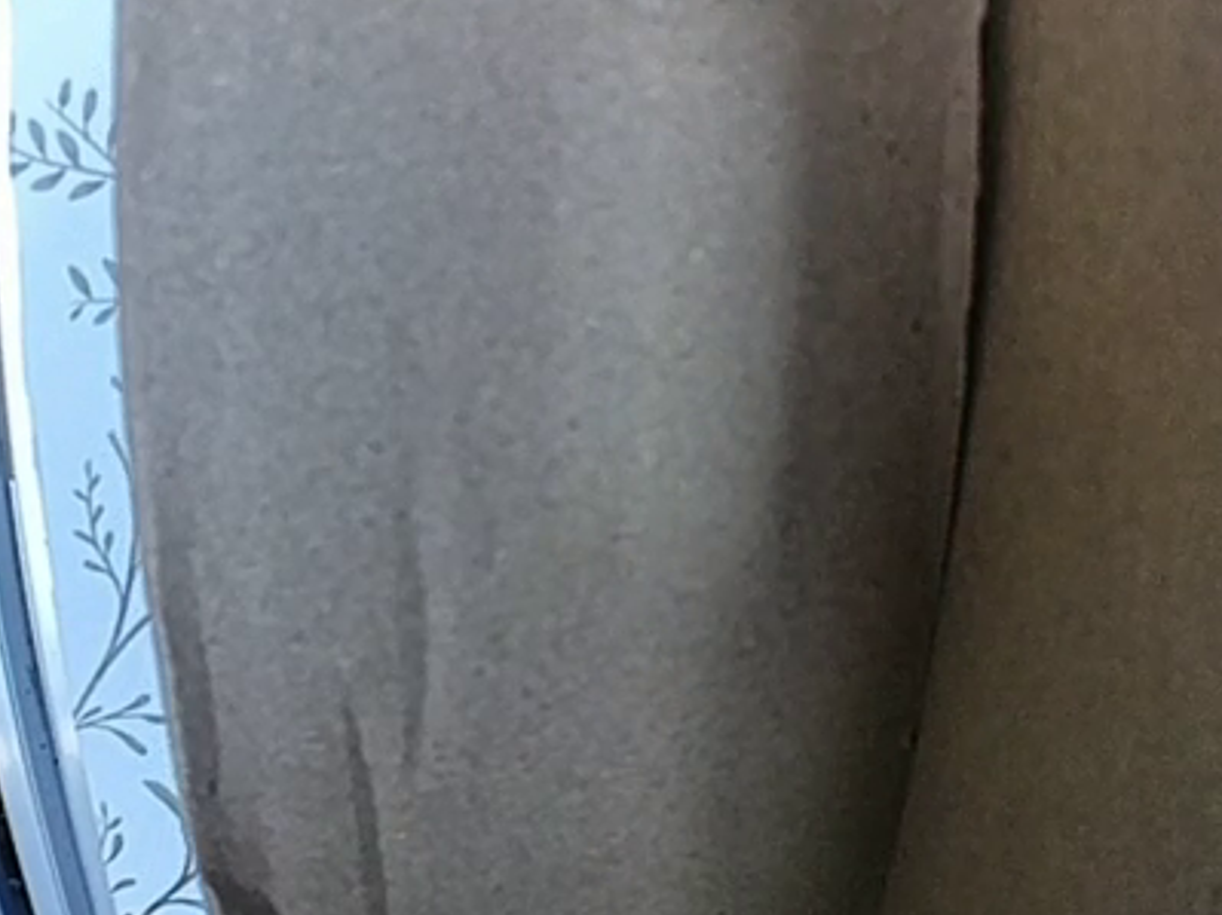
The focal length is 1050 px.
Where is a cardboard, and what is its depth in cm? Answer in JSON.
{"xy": [549, 65], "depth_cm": 4.9}
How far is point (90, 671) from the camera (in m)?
0.18
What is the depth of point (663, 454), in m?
0.05
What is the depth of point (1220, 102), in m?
0.04
